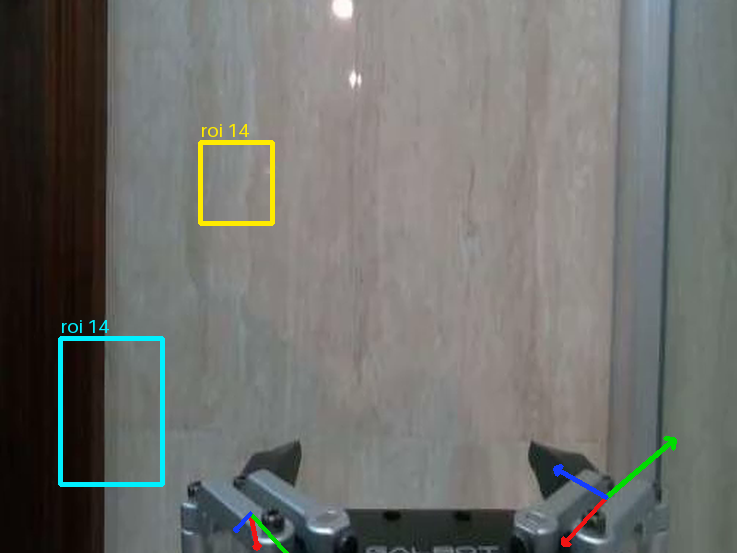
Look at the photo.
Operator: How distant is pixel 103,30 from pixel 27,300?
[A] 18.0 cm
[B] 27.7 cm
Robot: B
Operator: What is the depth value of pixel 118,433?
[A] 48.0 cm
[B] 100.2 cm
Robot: A
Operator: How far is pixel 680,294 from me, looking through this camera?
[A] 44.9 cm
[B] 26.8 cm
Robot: A
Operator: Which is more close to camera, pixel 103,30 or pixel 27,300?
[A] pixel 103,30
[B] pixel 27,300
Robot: A
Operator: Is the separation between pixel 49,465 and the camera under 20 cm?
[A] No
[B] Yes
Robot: A
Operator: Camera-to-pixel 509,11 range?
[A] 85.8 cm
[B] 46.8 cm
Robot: B
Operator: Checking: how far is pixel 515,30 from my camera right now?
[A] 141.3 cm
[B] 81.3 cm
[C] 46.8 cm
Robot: C
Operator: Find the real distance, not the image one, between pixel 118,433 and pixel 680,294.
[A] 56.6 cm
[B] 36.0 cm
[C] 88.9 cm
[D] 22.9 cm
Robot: A
